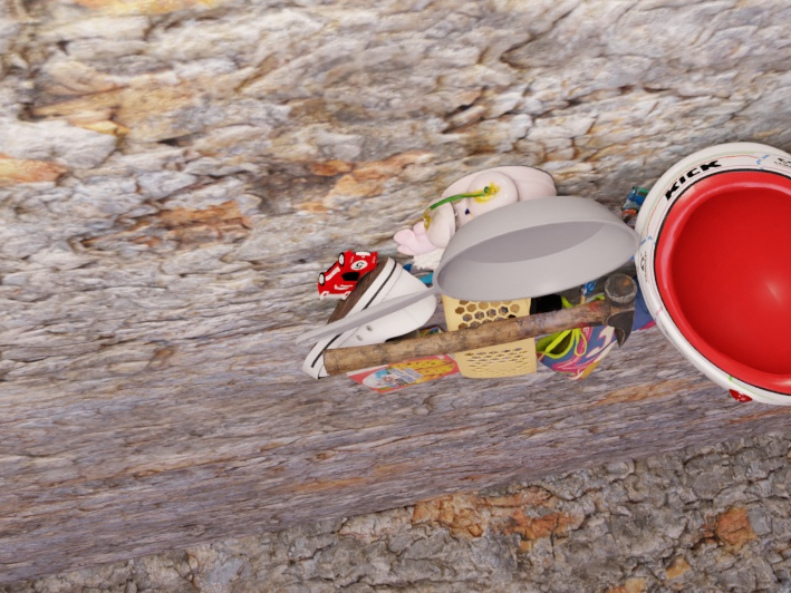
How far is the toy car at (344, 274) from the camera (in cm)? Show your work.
Opposite edges: (321, 298), (368, 251)
Actual size ≈ 7.3 cm
Size in pixels = √((368 - 321)² + (298 - 251)²) = 66 px
Focal length ≈ 1020 px
Depth = focal length · actual size / size in pixels = 1020 · 7.3 / 66 = 112.8 cm
